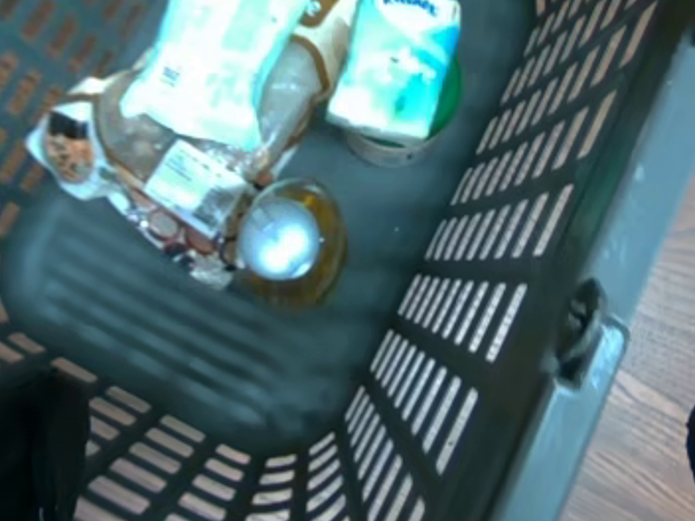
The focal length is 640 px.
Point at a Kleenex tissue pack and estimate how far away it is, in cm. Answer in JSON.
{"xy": [399, 56], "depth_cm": 31.2}
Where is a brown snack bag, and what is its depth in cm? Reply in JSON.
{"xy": [133, 166], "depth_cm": 37.3}
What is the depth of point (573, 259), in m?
0.176
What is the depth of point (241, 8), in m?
0.377
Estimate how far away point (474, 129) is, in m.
0.421
